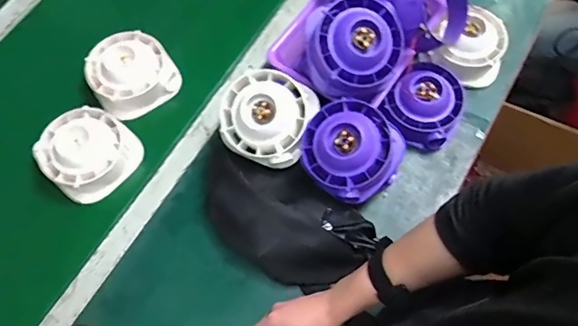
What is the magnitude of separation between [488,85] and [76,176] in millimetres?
675

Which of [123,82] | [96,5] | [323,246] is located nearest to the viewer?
[323,246]

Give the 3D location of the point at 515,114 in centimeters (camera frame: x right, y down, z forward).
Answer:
(58.9, -12.6, 117.3)

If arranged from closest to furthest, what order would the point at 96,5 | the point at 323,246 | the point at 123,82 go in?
the point at 323,246
the point at 123,82
the point at 96,5

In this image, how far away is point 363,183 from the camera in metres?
0.64

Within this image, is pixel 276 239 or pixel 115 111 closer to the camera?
pixel 276 239

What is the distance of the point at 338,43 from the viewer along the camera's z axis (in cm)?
63.7

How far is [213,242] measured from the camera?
0.70 metres

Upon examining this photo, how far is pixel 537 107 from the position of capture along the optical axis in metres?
1.33

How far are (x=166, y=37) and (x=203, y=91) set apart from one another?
15.6 centimetres

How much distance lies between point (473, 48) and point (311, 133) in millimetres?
318

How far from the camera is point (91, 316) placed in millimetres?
662

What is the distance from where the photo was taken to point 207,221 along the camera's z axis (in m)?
0.71

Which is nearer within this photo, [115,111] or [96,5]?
[115,111]

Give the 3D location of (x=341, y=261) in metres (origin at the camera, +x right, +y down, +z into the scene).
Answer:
(0.074, 0.140, 0.645)

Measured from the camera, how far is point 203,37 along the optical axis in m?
1.14

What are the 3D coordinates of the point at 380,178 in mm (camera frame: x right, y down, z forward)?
(127, 21, 636)

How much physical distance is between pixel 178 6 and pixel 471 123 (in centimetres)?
73.7

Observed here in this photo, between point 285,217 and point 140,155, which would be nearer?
point 285,217

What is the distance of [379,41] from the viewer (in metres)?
0.64

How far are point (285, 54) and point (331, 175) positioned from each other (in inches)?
9.56

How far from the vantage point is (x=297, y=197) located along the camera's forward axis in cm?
67.9

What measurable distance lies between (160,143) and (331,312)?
2.440 feet
